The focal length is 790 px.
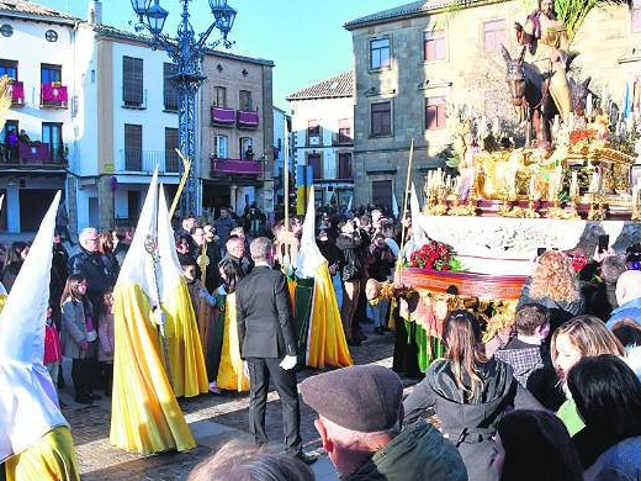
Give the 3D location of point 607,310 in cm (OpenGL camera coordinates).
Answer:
(258, -63, -700)

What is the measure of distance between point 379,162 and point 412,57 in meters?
5.29

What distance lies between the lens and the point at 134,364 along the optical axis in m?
6.96

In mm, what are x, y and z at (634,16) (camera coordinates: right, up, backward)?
(12548, 8950, -31187)

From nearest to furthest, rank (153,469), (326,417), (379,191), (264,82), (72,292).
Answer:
(326,417) < (153,469) < (72,292) < (379,191) < (264,82)

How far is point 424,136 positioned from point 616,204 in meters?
27.8

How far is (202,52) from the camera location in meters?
16.8

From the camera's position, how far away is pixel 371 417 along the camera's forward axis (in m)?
2.52

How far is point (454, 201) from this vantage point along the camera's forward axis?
34.7 feet

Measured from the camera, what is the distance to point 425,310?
9238 mm

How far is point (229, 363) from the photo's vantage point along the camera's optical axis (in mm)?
9234

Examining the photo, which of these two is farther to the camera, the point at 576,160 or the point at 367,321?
the point at 367,321

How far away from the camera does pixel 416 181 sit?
39.0m

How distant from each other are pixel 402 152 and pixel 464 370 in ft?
114

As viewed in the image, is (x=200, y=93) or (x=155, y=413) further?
(x=200, y=93)

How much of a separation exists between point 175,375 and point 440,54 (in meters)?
31.3

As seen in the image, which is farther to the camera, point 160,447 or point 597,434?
point 160,447

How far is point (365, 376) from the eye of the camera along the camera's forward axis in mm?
2589

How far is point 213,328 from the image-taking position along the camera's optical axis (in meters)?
9.76

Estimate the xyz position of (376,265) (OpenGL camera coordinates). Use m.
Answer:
(0.90, -0.41, -12.63)

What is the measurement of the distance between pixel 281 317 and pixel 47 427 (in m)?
3.18

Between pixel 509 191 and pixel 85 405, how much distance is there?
19.0ft

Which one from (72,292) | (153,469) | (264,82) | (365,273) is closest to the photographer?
(153,469)
